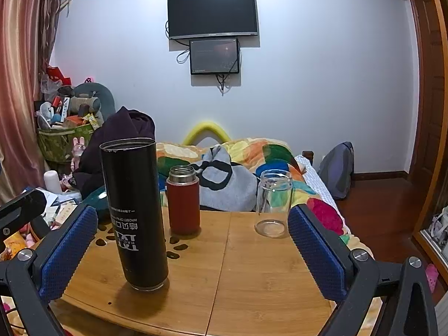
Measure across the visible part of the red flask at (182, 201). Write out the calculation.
Real span ≈ 5.9 cm
Edges: (167, 202), (199, 201)
Apparent span = √((199 − 167)² + (202 − 201)²) = 32 px
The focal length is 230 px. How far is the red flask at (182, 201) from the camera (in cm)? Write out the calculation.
Depth = focal length × real span ÷ apparent span = 230 × 5.9 ÷ 32 = 42.4 cm
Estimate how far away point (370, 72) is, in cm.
149.5
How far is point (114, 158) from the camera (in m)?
0.22
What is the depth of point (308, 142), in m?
1.79
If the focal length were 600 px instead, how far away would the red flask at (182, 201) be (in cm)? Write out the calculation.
Depth = focal length × real span ÷ apparent span = 600 × 5.9 ÷ 32 = 110.6 cm
